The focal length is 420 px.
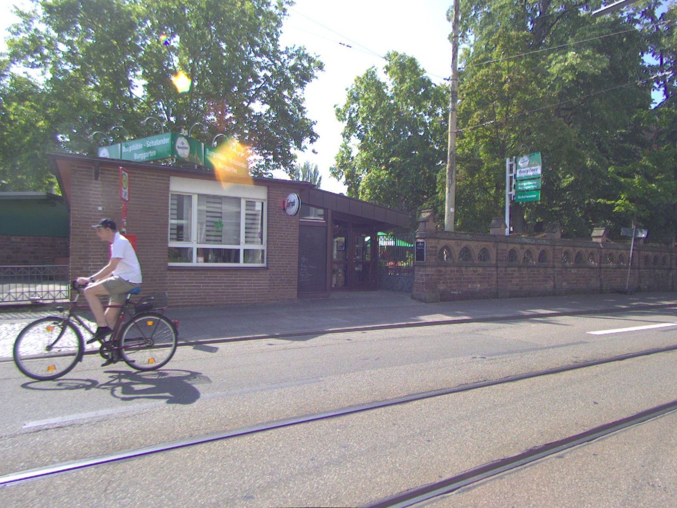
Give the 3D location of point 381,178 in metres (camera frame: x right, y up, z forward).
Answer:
(4.14, 7.02, 40.40)

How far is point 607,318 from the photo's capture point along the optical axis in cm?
1156

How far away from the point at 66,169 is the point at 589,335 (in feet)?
38.3

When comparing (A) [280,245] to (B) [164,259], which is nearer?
(B) [164,259]

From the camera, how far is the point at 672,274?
23.4 m

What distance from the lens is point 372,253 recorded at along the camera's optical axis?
15.8 metres

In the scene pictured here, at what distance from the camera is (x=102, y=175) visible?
31.3 feet

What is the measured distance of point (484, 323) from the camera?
32.7 feet

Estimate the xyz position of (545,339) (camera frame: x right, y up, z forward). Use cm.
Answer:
(395, -157, 809)

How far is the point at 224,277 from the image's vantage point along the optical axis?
11172 millimetres

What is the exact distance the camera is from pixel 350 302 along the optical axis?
12.1 meters

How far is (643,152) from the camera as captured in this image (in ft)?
83.0

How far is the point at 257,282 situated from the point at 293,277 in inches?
44.0

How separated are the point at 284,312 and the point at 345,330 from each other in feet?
6.65

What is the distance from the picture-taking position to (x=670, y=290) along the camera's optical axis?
21.2 metres

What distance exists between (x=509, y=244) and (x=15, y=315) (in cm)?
1527

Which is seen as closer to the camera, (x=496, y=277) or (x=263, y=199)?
(x=263, y=199)

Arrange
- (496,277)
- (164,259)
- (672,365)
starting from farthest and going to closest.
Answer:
(496,277)
(672,365)
(164,259)

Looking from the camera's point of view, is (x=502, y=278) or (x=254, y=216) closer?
(x=254, y=216)

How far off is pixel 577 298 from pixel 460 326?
29.4 feet

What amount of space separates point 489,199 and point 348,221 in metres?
6.98

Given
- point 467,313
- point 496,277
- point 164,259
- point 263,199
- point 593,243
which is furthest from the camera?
point 593,243

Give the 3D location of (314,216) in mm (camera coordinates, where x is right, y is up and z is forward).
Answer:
(-766, 1136, 13054)
